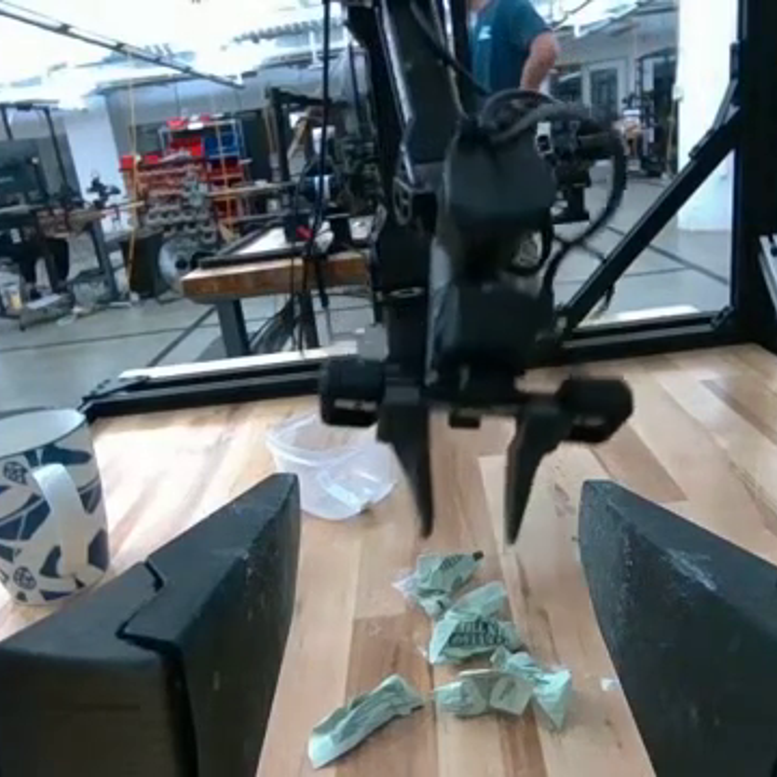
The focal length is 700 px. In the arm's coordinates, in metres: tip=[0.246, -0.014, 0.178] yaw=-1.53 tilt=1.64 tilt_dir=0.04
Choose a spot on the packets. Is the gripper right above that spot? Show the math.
Packets: pixel (462, 635)
Where the gripper would land: below the picture
Offset right in the picture ≈ 0.004 m
Offset up in the picture ≈ 0.205 m
Picture right, in the arm's axes = (cos(yaw), sin(yaw)) = (cos(-1.53), sin(-1.53)) = (0.041, -0.999)
Picture up, in the arm's axes = (-sin(yaw), cos(yaw)) = (0.999, 0.041)
Move = offset right × picture right + offset up × picture up = 0.004 × (0.041, -0.999) + 0.205 × (0.999, 0.041) = (0.205, 0.004) m
Goal = tip + move = (0.246, -0.014) + (0.205, 0.004) = (0.451, -0.010) m
Distance to move = √(0.205² + 0.004²) = 0.205 m
Lined up (within 0.02 m)? 0.205 ≥ 0.02, so no
